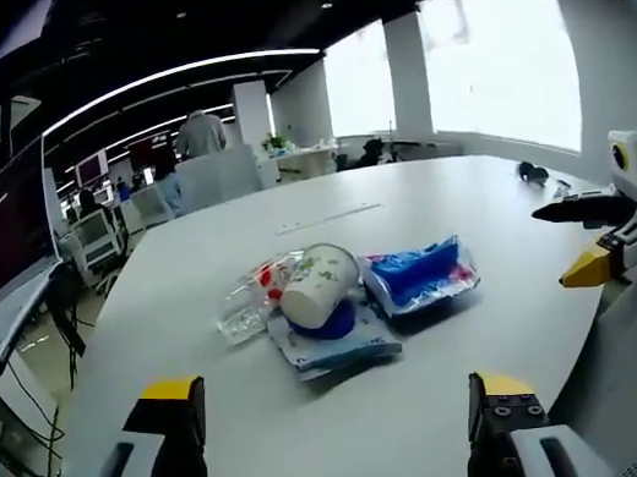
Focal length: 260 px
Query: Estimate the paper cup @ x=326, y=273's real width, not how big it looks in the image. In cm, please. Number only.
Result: 5.6
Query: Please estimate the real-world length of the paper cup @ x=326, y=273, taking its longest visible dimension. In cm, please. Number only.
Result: 9.6
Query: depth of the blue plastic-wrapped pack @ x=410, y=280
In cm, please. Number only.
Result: 28.7
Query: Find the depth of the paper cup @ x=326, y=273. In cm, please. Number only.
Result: 26.8
